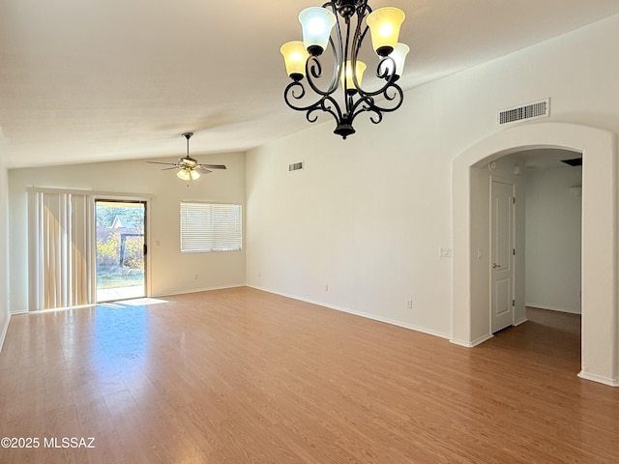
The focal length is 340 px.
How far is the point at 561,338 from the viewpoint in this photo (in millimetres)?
4492

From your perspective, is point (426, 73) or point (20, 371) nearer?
point (20, 371)

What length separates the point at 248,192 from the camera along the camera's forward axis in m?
8.84

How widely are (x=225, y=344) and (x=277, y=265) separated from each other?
140 inches

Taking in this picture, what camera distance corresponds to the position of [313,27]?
2006 mm

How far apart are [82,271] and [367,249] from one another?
5.43 meters

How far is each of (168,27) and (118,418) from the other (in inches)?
114

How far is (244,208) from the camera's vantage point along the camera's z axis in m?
8.92

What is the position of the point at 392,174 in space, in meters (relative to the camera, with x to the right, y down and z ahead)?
(1.26, -0.87, 5.18)

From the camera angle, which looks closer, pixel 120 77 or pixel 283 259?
pixel 120 77

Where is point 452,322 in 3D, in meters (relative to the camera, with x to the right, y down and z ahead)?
(1.84, 1.16, 4.39)

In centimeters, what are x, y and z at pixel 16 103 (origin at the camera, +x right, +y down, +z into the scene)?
(-251, -110, 293)

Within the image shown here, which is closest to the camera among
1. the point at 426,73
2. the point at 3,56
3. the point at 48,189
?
the point at 3,56

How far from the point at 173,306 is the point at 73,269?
203 centimetres

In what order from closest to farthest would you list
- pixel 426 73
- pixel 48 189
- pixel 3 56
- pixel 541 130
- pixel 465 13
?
pixel 3 56, pixel 465 13, pixel 541 130, pixel 426 73, pixel 48 189

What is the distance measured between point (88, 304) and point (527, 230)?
28.4 ft

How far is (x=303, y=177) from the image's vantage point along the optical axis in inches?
273

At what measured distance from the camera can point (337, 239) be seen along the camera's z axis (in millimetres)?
6191

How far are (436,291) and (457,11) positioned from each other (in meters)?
3.25

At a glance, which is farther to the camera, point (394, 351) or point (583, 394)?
point (394, 351)

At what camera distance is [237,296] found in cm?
751

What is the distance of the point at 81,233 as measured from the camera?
6555mm

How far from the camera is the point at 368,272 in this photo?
5.58 m
